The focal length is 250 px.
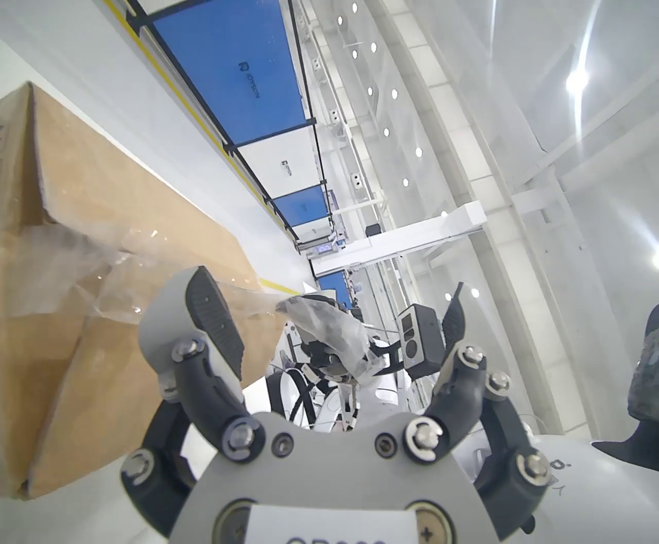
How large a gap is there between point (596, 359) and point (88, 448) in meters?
6.348

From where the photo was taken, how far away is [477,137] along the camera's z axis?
497.9 cm

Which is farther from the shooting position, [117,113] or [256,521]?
[117,113]

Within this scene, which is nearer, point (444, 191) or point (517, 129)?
point (517, 129)

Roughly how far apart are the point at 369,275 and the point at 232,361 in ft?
24.667

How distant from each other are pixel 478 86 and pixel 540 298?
430.1 cm

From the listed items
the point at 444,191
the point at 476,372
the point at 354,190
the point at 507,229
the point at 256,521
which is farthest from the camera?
the point at 354,190

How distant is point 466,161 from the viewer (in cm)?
496.4

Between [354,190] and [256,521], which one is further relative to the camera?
[354,190]

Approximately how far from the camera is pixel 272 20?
5.952 feet

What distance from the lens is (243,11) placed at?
1.696m

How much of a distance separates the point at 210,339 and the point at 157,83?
2590 millimetres

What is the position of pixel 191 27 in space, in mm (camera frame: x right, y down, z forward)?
(-1092, -1844, 1700)

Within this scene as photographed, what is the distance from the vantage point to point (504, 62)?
3860mm

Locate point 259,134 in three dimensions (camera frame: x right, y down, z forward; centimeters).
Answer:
(-90.9, -163.6, 287.2)

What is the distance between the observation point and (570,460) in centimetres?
29.0

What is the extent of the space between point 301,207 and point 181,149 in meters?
2.899

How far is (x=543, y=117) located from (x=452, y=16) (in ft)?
9.062

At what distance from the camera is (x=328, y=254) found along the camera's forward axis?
656.3 centimetres

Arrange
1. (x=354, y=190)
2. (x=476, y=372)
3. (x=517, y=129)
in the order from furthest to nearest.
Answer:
(x=354, y=190) → (x=517, y=129) → (x=476, y=372)

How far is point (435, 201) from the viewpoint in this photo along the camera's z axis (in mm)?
6096

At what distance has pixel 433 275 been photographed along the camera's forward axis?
726.7 centimetres

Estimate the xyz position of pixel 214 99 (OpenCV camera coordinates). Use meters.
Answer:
(-1.176, -1.676, 2.301)
